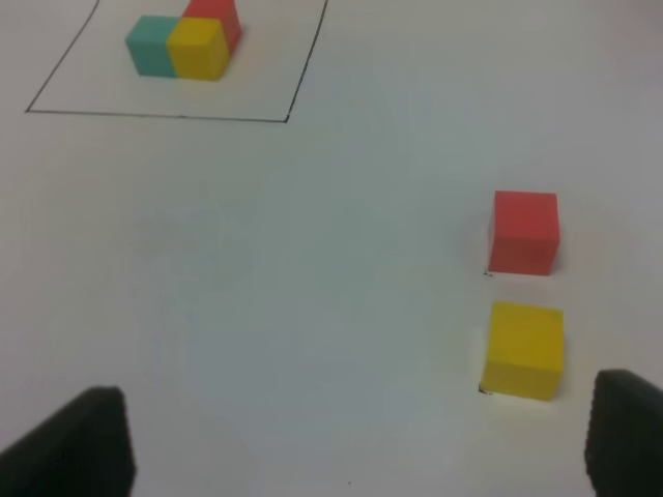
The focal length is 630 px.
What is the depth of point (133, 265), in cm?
46.6
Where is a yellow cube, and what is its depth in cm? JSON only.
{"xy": [524, 350], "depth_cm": 35.4}
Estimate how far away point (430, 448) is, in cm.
36.2
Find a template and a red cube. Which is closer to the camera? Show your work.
Template: at (185, 41), depth ≈ 57.1 cm
Red cube: at (524, 232), depth ≈ 40.5 cm
Comparison: 40.5 < 57.1
Answer: red cube
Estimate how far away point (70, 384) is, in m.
0.408
